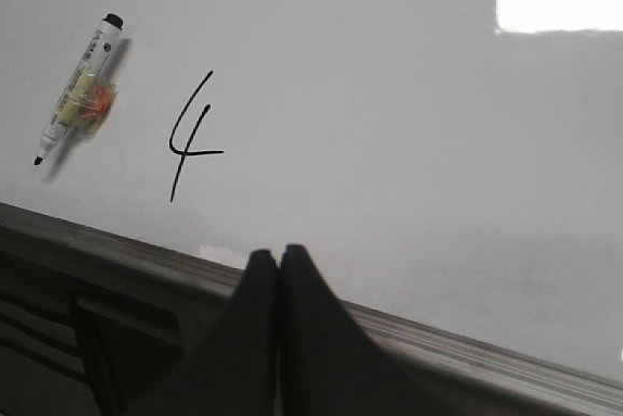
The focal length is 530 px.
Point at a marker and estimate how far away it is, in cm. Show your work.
Position in the image: (103, 41)
Endpoints: (37, 164), (117, 16)
Size in the image = √((117 − 37)² + (164 − 16)²) = 168 px
Actual size ≈ 13.9 cm
Distance from the camera = focal length × actual size ÷ size in the image = 530 × 13.9 ÷ 168 = 43.9 cm
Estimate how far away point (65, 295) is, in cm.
49.5
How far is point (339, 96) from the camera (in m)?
0.326
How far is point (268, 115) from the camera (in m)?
0.349
